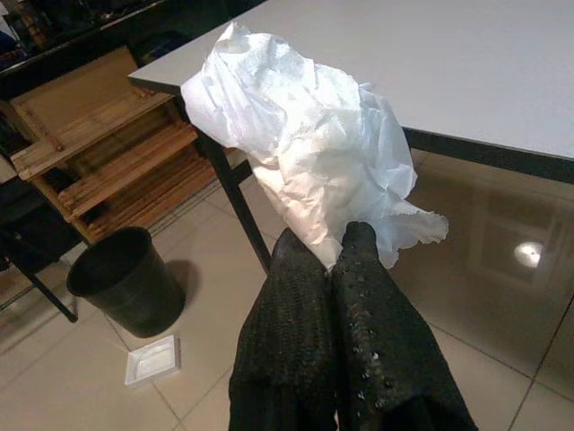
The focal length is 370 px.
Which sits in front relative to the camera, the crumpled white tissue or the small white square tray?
the crumpled white tissue
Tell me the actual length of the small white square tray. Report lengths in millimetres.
154 millimetres
